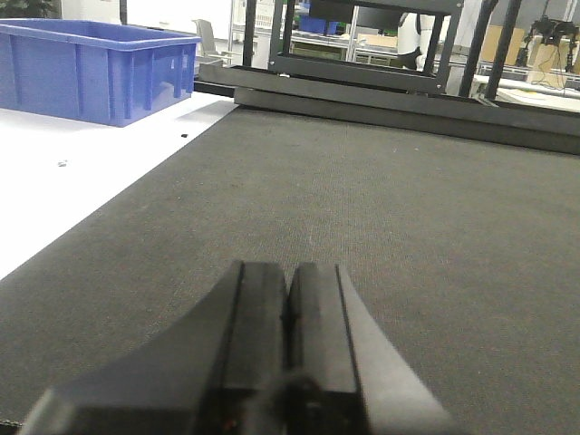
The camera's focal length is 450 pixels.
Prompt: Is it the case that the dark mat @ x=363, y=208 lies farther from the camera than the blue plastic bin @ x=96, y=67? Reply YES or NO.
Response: NO

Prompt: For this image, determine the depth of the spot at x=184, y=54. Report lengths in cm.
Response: 106.9 centimetres

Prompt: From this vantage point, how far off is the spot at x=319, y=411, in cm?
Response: 7.1 centimetres

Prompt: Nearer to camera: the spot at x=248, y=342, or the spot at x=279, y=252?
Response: the spot at x=248, y=342

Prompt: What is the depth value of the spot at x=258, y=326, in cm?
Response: 8.9 centimetres

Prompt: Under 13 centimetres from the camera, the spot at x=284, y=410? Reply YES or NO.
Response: YES

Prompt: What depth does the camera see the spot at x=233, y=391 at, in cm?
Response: 7.4 centimetres

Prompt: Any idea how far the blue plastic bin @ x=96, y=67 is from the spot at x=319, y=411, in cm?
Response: 86.2 centimetres

